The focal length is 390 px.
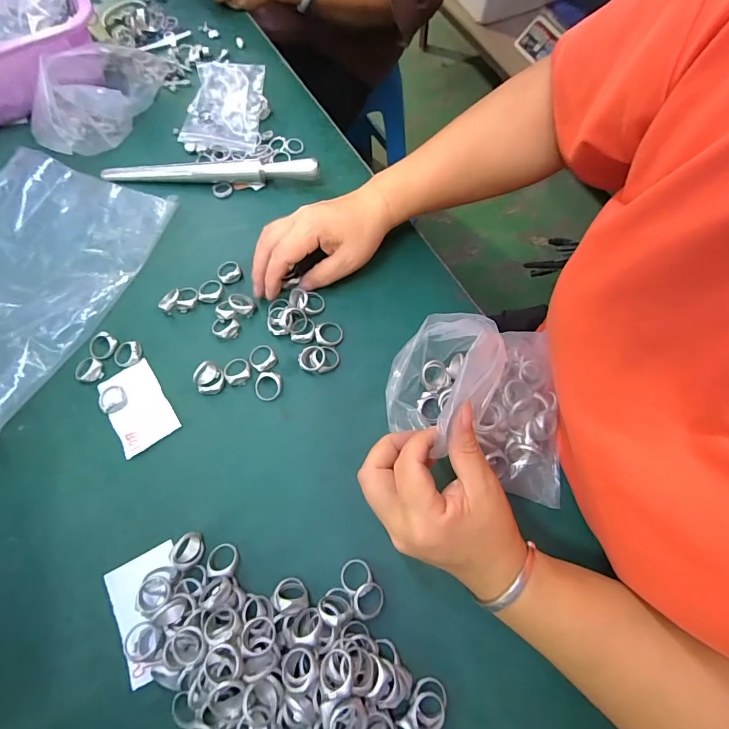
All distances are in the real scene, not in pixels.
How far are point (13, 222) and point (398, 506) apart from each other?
0.501 m

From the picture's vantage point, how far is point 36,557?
1.008ft

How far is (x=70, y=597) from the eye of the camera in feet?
0.962

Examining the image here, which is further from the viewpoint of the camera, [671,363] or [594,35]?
[594,35]

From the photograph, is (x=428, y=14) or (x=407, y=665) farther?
(x=428, y=14)

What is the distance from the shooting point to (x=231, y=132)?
0.445 m

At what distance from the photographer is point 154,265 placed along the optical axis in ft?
1.299

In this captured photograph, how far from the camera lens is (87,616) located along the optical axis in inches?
11.24

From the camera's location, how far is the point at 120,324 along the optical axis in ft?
1.212

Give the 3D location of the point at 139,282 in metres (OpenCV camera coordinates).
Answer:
(-0.221, -0.080, 0.386)

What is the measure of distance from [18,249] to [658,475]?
1.931 feet

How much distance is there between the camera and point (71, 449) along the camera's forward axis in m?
0.338

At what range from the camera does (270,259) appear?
13.54 inches

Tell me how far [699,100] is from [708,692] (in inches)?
11.59

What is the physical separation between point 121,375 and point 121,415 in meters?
0.038

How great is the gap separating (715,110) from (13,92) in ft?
2.122

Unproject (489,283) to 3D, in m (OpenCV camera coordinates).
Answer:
(0.388, -0.251, 1.219)

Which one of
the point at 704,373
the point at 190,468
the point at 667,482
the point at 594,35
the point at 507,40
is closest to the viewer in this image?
the point at 704,373

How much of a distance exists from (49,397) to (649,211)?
458mm

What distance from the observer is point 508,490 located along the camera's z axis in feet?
1.006

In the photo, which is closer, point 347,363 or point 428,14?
point 347,363

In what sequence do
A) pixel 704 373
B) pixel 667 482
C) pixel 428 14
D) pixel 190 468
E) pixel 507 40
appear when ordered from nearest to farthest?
pixel 704 373 → pixel 667 482 → pixel 190 468 → pixel 428 14 → pixel 507 40

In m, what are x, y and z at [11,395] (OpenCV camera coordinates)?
(-0.288, 0.025, 0.321)
